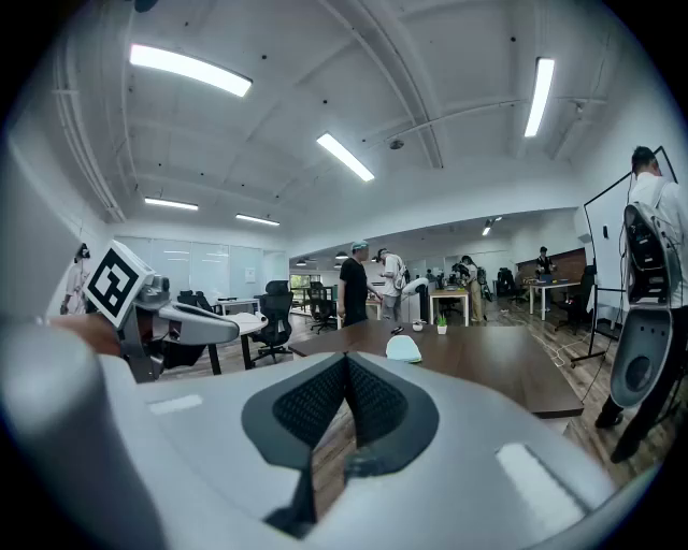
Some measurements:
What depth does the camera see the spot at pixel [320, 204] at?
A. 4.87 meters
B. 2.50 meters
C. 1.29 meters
A
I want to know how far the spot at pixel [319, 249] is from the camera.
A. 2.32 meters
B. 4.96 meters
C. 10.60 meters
B
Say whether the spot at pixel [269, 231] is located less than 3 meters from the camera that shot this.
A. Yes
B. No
B
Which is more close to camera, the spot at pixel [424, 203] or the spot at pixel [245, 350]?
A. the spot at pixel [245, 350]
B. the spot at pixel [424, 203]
A
